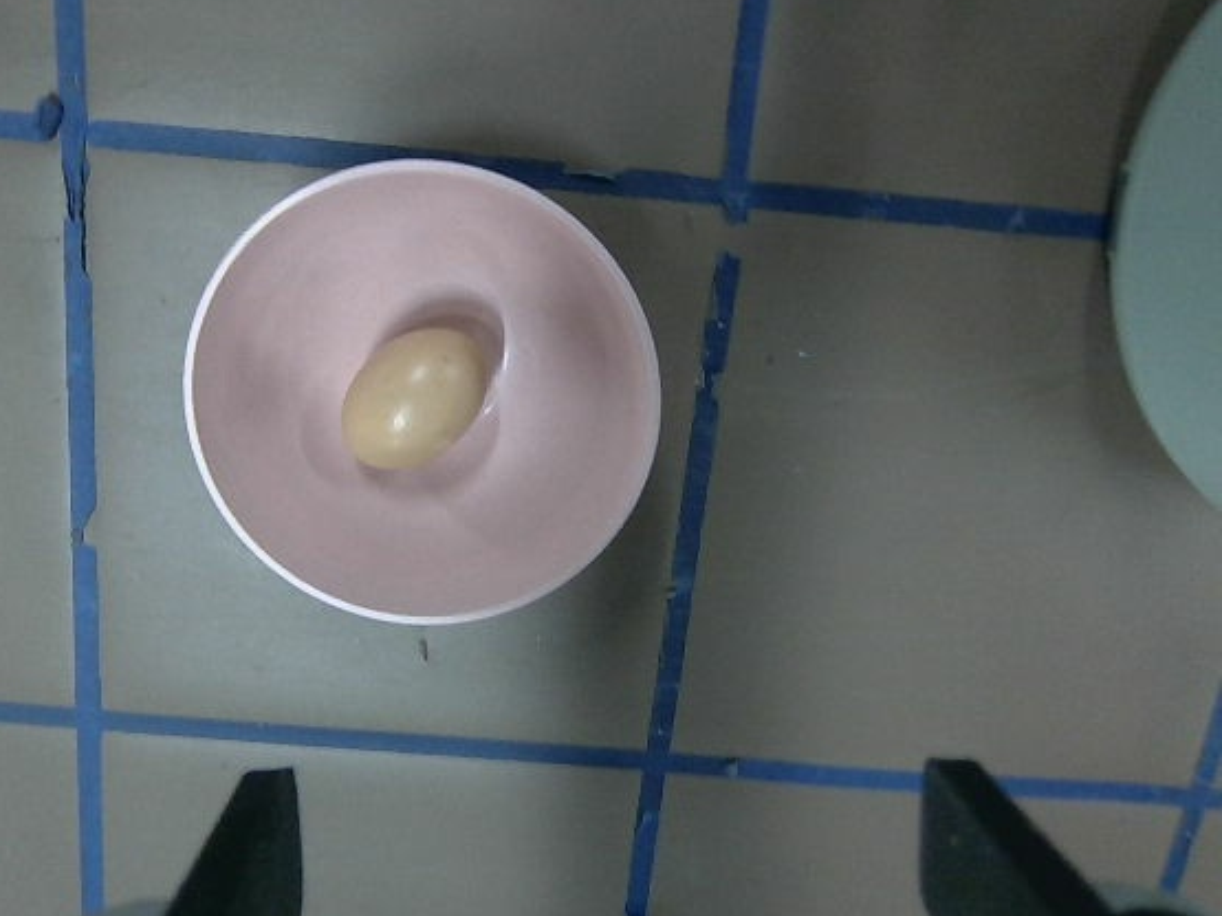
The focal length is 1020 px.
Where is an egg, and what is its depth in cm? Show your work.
Position in the image: (417, 395)
Endpoints: (355, 456), (473, 338)
Apparent span = √((473 − 355)² + (456 − 338)²) = 167 px
Physical span ≈ 5.9 cm
Distance from the camera = focal length × physical span / apparent span = 1020 × 5.9 / 167 = 36.0 cm
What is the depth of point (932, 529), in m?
0.409
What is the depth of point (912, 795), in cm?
44.4
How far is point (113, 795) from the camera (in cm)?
44.0
